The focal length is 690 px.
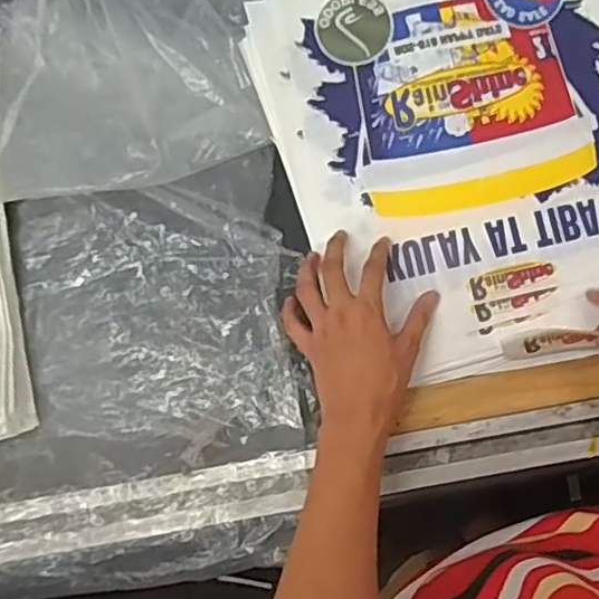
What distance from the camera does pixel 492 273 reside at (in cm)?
61.0

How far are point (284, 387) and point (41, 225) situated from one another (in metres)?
0.280

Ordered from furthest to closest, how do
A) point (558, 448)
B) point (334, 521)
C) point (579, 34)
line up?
point (579, 34) → point (558, 448) → point (334, 521)

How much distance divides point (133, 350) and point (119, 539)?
170 millimetres

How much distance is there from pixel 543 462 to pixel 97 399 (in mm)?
414

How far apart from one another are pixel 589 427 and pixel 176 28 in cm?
53.9

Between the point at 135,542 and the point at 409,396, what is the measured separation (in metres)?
0.269

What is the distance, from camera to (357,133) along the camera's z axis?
654 mm

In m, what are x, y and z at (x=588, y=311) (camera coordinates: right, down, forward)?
(0.261, 0.010, 0.587)

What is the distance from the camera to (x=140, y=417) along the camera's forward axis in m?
0.666

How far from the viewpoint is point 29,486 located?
65.5 cm

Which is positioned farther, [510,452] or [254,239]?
[254,239]

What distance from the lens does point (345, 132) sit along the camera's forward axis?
65.6cm

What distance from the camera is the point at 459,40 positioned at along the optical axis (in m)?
0.653

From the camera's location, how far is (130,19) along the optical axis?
0.683 meters

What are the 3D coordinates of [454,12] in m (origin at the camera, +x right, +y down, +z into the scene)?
(0.151, -0.276, 0.657)

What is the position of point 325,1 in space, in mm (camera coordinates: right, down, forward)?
(29, -286, 680)

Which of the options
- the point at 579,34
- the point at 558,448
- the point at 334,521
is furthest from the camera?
the point at 579,34

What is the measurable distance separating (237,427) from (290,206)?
0.215 metres

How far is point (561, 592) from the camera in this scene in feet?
1.421

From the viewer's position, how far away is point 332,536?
1.515 feet

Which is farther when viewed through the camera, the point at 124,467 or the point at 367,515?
the point at 124,467
